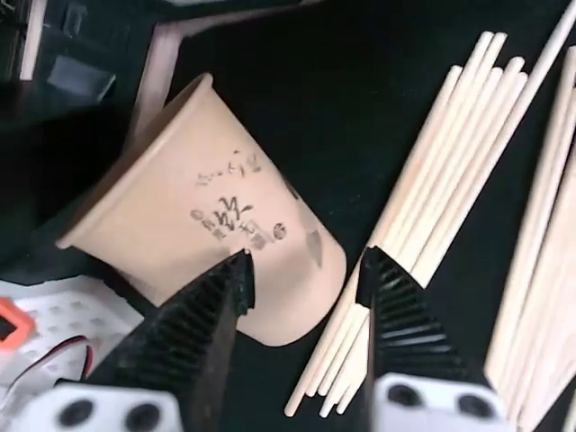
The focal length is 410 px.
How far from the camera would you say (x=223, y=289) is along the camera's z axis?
115mm

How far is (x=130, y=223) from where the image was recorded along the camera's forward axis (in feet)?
0.394

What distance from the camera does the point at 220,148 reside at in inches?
4.94

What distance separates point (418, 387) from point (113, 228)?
0.090 meters

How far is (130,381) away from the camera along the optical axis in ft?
0.277

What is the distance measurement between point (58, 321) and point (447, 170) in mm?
182

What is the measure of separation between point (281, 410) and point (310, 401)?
0.056ft

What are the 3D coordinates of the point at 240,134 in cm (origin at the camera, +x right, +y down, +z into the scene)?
(-1.4, -2.5, 13.6)

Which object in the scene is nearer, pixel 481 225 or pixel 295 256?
pixel 295 256

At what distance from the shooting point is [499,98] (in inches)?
7.07

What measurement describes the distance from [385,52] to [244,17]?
0.196 feet

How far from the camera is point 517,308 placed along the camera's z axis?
0.717 ft

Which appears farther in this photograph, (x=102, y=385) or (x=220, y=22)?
(x=220, y=22)

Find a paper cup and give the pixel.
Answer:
(208, 234)

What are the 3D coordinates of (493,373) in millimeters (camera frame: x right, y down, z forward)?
(119, 92, 232)

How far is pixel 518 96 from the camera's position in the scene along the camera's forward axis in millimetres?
181

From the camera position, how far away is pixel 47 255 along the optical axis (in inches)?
7.02

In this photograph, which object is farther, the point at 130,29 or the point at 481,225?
the point at 481,225
